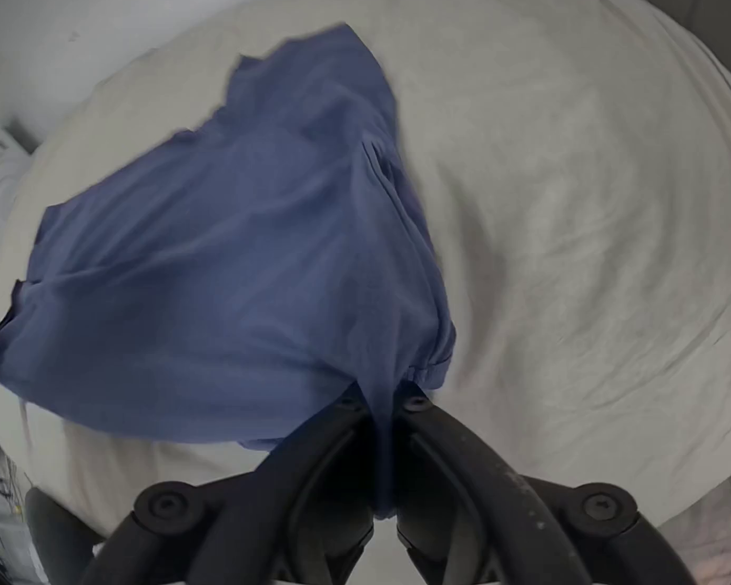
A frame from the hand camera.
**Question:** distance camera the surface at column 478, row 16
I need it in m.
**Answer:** 0.243m

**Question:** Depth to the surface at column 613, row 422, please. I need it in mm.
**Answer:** 124mm

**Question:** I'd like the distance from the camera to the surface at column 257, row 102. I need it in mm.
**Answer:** 250mm

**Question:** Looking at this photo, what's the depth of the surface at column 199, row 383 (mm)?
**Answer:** 185mm

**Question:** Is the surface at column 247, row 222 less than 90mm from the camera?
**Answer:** no

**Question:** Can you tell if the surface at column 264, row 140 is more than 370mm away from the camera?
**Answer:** no

